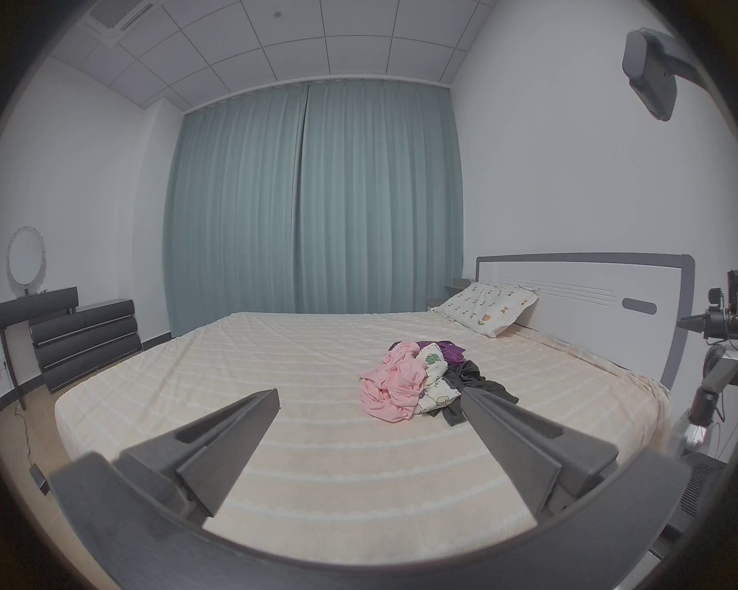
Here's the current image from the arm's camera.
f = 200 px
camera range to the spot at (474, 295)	1.33 m.
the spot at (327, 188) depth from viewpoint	1.70 m.
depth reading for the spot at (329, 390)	0.55 m.
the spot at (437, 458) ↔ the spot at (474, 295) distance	1.24 m.
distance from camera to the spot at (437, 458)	0.31 m.
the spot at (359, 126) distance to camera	1.63 m.
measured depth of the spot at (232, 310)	1.81 m.
